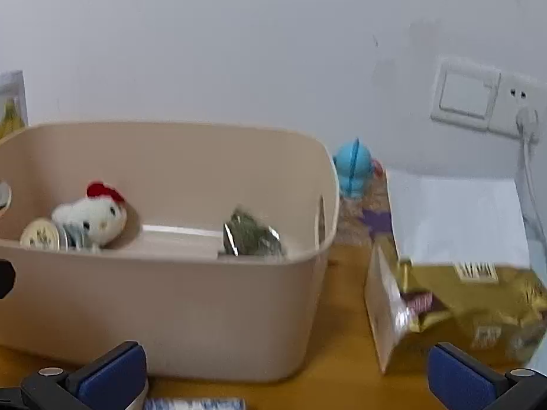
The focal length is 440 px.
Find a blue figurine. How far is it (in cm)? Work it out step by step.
Position in the image: (354, 160)
Endpoints: (349, 142), (360, 196)
Span in pixels = √((360 - 349)² + (196 - 142)²) = 55 px
Real span ≈ 6.7 cm
Distance = focal length × real span / span in pixels = 440 × 6.7 / 55 = 53.6 cm
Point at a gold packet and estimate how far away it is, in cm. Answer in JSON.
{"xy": [495, 312], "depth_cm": 28.4}
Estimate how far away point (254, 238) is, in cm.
39.2
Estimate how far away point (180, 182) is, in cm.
40.4
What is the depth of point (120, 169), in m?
0.395
